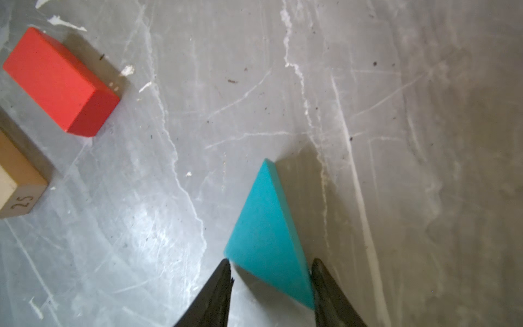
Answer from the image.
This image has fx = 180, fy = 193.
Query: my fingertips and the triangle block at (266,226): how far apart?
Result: 2.3 cm
